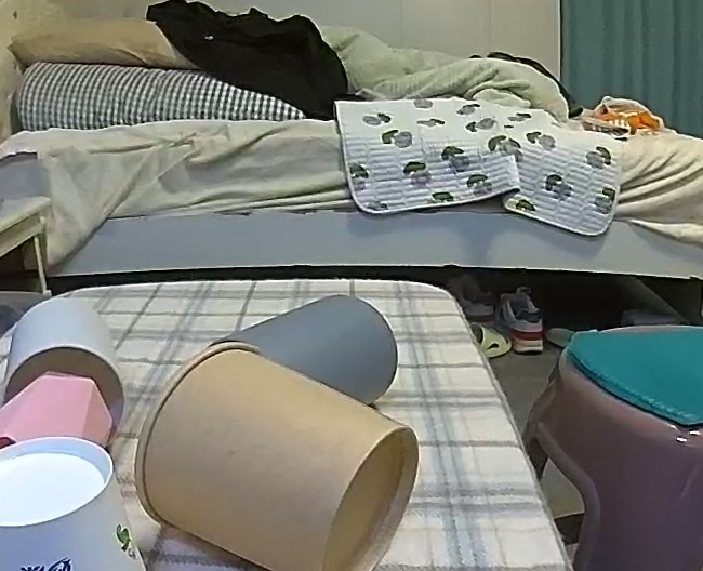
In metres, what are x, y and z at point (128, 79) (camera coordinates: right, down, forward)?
(-0.583, -0.584, 1.699)

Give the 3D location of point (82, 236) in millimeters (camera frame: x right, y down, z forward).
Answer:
(-640, -137, 1527)

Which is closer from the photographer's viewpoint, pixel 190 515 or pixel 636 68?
pixel 190 515

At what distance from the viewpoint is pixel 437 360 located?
0.476m

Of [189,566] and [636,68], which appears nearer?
[189,566]

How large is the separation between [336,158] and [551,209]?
20.16 inches

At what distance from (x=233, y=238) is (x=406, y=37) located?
1716mm

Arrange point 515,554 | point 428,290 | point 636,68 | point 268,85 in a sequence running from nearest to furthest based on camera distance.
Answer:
point 515,554
point 428,290
point 268,85
point 636,68

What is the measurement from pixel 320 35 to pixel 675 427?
1.787 metres

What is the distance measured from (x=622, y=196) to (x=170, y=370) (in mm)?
1364

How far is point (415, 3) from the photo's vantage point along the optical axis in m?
2.796

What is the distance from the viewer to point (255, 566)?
0.265 m

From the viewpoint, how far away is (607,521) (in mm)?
512

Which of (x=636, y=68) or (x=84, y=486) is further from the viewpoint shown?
(x=636, y=68)

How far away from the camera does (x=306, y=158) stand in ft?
5.078

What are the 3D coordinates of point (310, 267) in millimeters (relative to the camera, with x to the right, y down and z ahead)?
(-97, -44, 1622)

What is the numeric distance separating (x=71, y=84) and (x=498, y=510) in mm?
1743

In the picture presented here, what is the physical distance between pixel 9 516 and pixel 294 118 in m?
1.536

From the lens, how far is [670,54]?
9.564ft

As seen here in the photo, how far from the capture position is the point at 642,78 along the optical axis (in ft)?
9.683

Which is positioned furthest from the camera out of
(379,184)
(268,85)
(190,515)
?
(268,85)

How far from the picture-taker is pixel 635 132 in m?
1.669

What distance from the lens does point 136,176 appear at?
1528 millimetres
